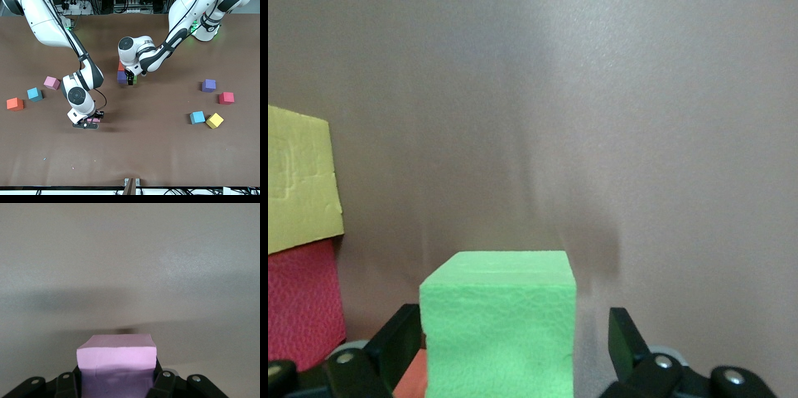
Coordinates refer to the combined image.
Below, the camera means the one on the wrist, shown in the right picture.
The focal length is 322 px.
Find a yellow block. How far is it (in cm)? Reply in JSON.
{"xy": [297, 187], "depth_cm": 14.8}
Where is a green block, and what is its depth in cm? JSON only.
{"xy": [499, 323], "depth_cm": 11.5}
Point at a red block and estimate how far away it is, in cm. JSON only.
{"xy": [301, 302], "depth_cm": 15.3}
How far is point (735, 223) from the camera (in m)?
0.176
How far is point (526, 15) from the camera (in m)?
0.168
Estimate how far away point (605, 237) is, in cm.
17.7
